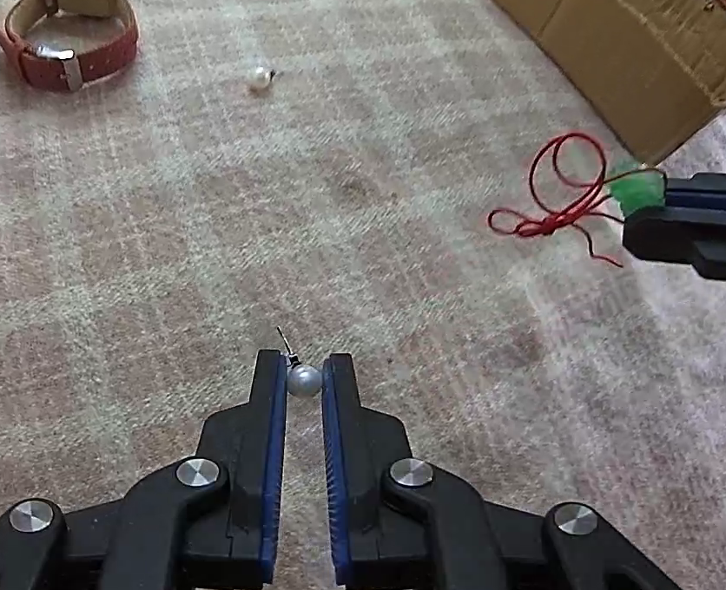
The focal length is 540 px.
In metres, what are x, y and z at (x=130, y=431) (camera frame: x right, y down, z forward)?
(-0.068, 0.043, 0.147)

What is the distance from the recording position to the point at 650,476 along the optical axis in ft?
0.670

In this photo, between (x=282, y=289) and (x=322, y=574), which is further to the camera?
(x=282, y=289)

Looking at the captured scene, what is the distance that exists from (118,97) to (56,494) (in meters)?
0.148

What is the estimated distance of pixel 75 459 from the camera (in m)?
0.138

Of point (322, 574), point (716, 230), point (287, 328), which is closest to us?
point (716, 230)

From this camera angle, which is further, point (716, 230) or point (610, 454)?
point (610, 454)

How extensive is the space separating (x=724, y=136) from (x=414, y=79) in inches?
10.86

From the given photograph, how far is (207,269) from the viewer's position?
0.172 meters

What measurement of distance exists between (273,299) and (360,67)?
121 mm

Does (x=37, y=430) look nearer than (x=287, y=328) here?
Yes

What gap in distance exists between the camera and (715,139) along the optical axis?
1.062 ft

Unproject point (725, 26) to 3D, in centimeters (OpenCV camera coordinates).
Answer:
(28.6, -18.9, 30.1)

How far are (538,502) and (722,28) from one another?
365mm

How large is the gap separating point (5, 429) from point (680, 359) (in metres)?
0.283

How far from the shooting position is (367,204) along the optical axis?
7.95 inches

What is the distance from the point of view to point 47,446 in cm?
13.6

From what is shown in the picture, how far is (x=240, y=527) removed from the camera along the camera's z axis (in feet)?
0.245

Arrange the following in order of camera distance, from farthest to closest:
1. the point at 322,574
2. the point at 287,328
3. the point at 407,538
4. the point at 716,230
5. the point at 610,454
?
the point at 610,454 → the point at 287,328 → the point at 322,574 → the point at 716,230 → the point at 407,538

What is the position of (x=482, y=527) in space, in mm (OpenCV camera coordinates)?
(18, 35, 73)

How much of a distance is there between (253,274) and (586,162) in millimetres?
183

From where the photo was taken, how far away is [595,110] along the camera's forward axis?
0.277m

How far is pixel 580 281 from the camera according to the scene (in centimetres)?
22.7
